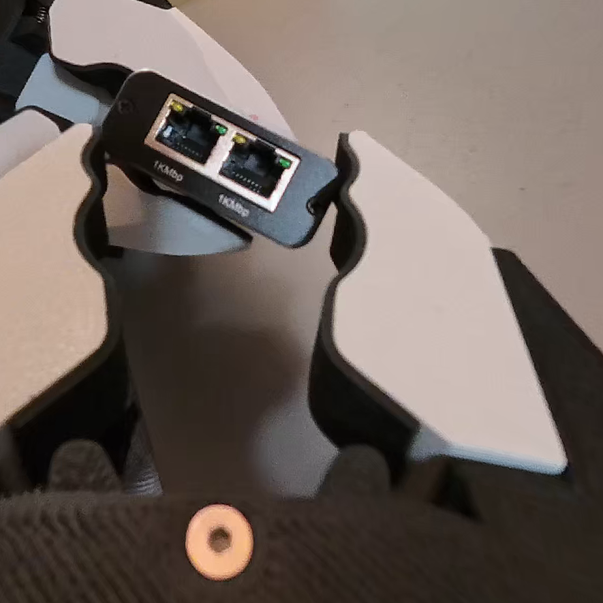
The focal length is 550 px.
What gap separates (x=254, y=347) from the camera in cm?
22.4

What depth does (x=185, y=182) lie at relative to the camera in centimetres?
11.4

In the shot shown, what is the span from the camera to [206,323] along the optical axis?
9.24 inches

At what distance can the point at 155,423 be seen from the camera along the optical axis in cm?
21.7

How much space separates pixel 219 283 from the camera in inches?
9.62

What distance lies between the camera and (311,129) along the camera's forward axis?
284 millimetres

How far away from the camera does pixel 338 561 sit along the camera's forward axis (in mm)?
58

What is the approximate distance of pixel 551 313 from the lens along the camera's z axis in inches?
3.51
